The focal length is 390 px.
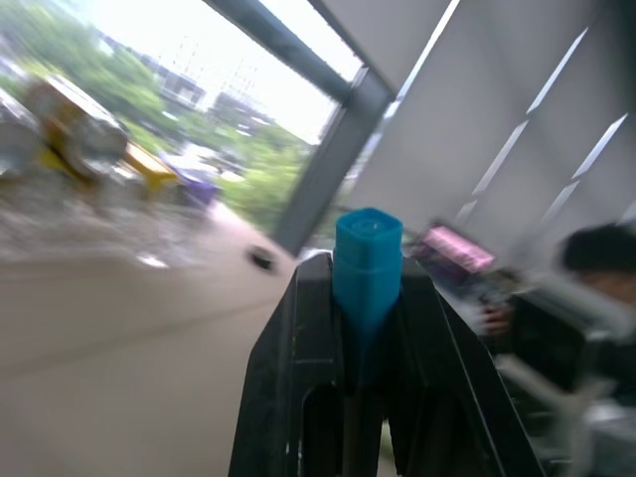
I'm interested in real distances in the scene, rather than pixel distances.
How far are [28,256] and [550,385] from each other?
372mm

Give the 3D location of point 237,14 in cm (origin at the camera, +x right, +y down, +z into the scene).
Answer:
(-21.4, -59.6, 102.2)

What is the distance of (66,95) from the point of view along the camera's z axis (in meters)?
0.371

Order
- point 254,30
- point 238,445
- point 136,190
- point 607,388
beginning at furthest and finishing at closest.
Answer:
point 254,30 > point 136,190 > point 607,388 > point 238,445

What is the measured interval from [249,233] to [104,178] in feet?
1.249

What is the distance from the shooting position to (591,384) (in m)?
0.171

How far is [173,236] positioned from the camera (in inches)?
17.66

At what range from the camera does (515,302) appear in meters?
0.194

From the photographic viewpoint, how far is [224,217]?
2.435ft

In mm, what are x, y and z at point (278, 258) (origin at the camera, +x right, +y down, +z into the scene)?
(-69, 33, 685)

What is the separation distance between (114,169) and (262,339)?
367mm

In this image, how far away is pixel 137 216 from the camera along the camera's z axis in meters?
0.402

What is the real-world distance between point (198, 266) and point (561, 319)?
0.411m

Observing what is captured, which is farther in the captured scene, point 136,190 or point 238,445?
point 136,190

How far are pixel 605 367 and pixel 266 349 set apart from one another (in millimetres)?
172

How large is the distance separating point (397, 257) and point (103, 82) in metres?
1.028

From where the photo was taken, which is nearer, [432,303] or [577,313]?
[432,303]

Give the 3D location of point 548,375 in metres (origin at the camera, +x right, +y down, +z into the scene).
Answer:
(0.106, 0.063, 0.179)

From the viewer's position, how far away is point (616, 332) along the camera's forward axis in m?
0.165

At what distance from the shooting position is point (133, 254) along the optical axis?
41.5 cm

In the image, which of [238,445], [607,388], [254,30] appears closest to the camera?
[238,445]

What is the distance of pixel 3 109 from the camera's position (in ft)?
0.997

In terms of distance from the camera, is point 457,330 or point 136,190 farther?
point 136,190
